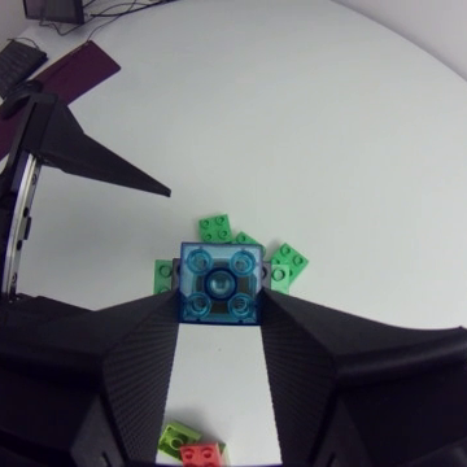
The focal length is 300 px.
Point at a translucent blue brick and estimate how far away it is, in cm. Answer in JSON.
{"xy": [218, 265], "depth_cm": 10.9}
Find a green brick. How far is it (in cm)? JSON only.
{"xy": [178, 435], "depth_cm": 22.2}
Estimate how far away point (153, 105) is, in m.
0.437
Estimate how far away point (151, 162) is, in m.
0.384
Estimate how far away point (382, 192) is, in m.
0.317
